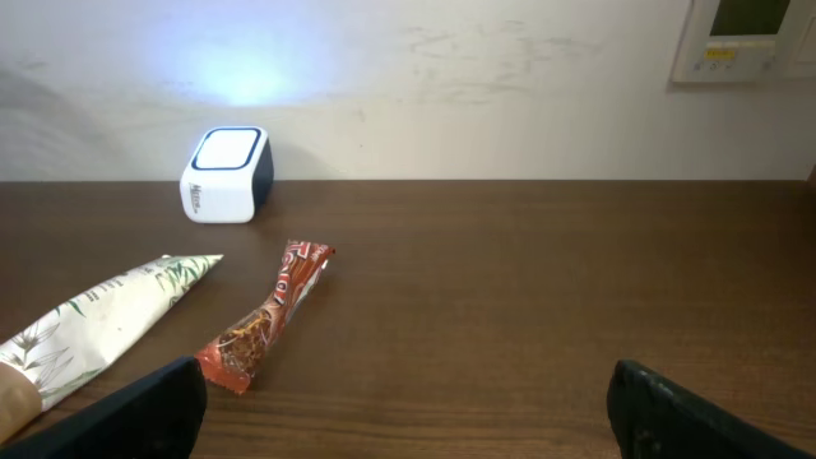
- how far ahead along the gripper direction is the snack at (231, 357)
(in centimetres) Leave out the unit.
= 16.5
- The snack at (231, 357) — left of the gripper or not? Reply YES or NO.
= YES.
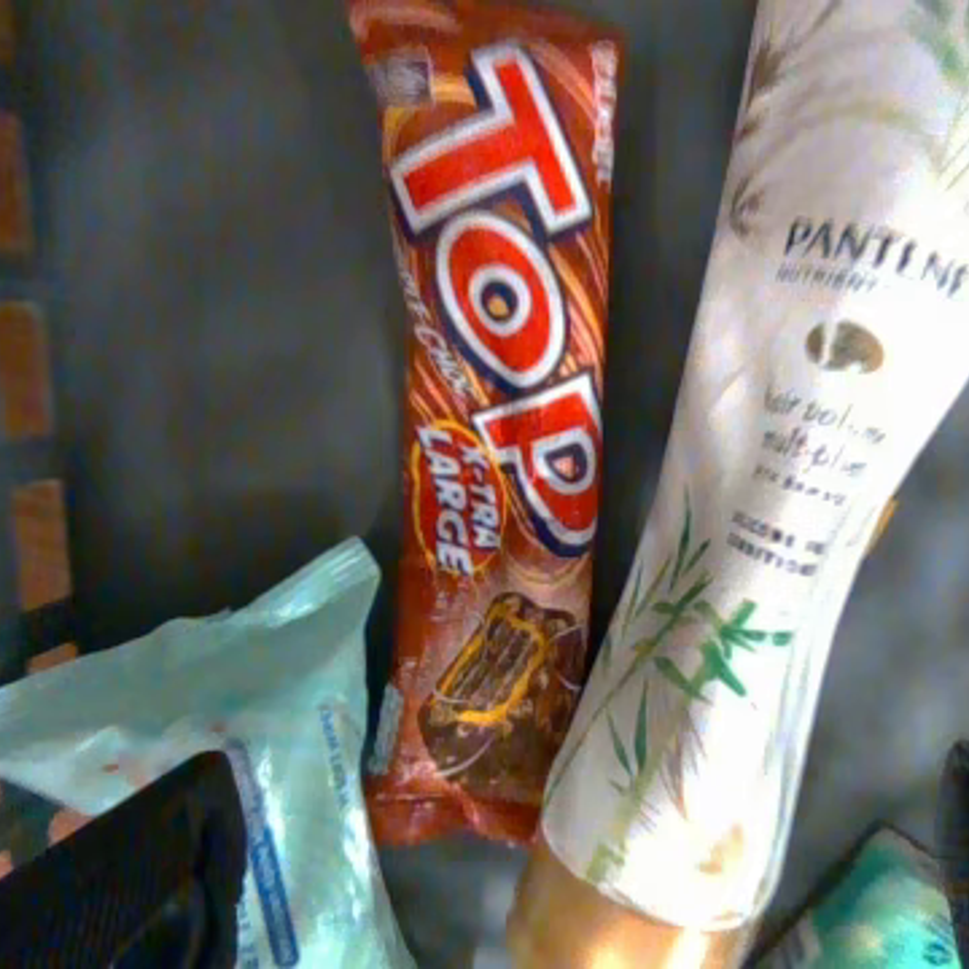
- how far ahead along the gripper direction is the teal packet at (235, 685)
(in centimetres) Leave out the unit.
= 6.8
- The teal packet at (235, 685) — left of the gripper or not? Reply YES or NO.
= YES.
